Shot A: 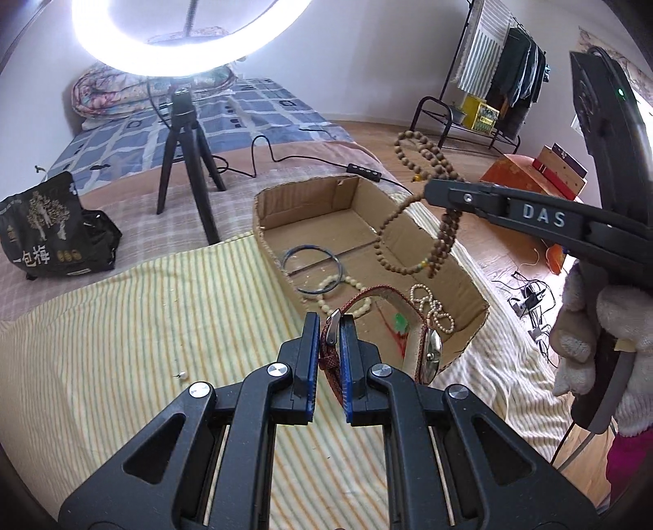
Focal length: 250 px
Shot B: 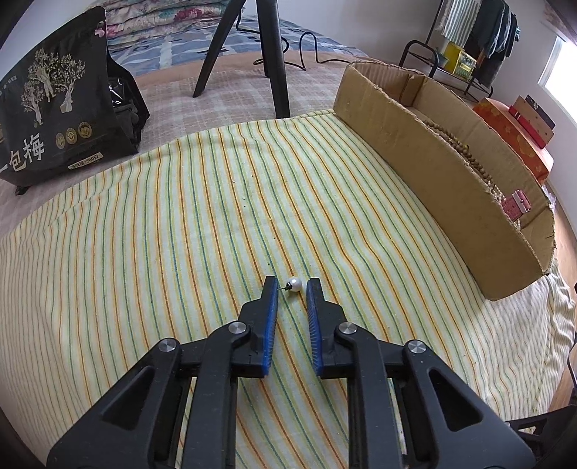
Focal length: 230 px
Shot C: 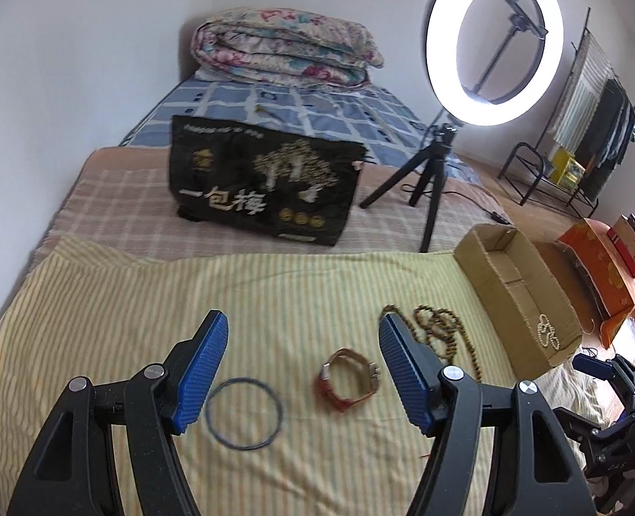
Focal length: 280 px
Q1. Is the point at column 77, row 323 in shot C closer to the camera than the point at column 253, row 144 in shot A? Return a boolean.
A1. true

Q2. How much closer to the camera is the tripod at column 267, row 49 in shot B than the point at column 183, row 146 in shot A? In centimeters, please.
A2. 7.1

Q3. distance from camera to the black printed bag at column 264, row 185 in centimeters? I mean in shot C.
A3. 32.5

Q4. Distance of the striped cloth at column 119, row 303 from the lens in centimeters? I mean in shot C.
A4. 24.4

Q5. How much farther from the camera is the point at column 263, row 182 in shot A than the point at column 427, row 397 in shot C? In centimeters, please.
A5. 33.9

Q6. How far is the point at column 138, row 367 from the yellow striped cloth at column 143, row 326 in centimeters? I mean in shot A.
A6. 4.7

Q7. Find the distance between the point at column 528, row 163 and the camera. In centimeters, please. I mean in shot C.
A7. 156.2

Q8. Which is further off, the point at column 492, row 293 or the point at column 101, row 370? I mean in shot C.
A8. point at column 492, row 293

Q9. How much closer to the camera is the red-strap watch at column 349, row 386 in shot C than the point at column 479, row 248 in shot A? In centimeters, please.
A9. 69.9

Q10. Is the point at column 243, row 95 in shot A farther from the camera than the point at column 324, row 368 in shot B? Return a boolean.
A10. true

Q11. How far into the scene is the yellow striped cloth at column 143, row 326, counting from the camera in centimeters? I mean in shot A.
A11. 20.9

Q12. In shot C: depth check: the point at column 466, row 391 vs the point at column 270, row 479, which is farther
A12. point at column 270, row 479

